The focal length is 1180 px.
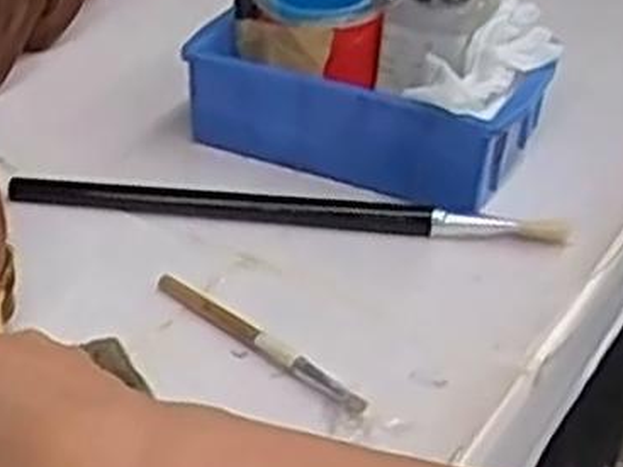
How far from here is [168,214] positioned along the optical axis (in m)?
0.637

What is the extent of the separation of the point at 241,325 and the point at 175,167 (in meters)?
0.179

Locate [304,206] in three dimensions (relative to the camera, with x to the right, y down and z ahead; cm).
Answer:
(-0.4, -1.5, 64.5)

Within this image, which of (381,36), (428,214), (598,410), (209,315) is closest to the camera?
(209,315)

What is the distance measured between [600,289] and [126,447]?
0.319 meters

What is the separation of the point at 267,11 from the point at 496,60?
0.489 feet

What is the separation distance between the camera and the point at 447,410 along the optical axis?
51.8 centimetres

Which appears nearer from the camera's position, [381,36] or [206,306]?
[206,306]

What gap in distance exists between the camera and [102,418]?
385mm

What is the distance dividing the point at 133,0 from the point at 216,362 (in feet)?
1.547

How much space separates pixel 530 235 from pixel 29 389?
1.084 ft

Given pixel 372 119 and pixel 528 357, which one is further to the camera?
pixel 372 119

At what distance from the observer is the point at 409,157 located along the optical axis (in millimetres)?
666

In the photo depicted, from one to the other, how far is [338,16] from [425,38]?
5.7 cm

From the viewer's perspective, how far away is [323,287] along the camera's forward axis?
0.598m

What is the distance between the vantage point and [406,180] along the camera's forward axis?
2.232 ft

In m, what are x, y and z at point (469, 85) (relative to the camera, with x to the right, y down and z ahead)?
(0.086, -0.080, 0.641)

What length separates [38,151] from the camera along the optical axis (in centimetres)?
71.8

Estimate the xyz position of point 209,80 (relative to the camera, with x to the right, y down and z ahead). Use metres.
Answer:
(-0.060, -0.089, 0.687)

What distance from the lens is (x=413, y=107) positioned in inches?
25.20

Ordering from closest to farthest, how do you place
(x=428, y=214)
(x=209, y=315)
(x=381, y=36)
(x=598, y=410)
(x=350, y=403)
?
1. (x=350, y=403)
2. (x=209, y=315)
3. (x=428, y=214)
4. (x=381, y=36)
5. (x=598, y=410)

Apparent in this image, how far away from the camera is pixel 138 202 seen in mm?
642

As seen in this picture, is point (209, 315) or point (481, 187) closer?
point (209, 315)
